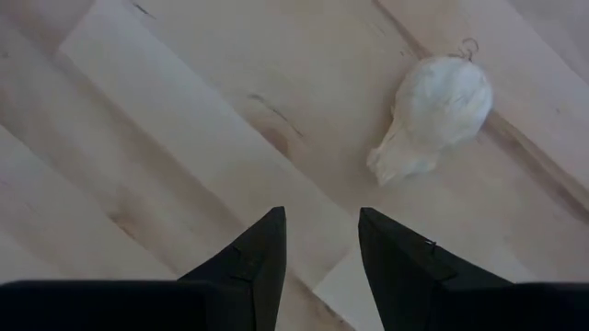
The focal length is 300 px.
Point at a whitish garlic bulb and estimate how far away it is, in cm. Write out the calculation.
Location: (440, 109)
Edges: (402, 177), (465, 60)
Size in the image = sqrt((465 - 402)**2 + (177 - 60)**2) = 133 px
Real size ~ 6.1 cm
Depth = focal length * real size / size in the image = 300 * 6.1 / 133 = 13.8 cm
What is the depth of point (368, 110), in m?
0.16
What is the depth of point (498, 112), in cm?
15.9
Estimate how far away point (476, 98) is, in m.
0.13
